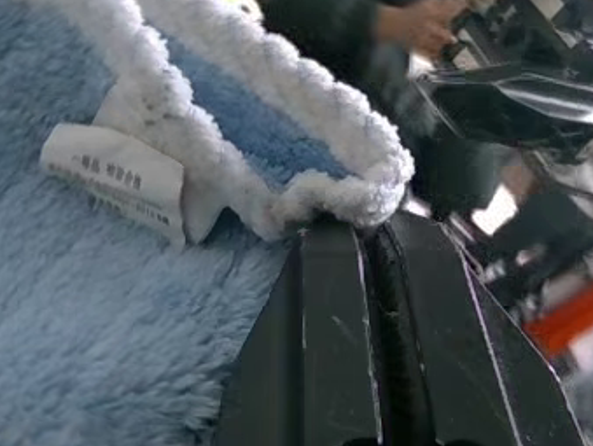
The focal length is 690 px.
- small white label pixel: (x=114, y=175)
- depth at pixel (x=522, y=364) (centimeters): 6.8
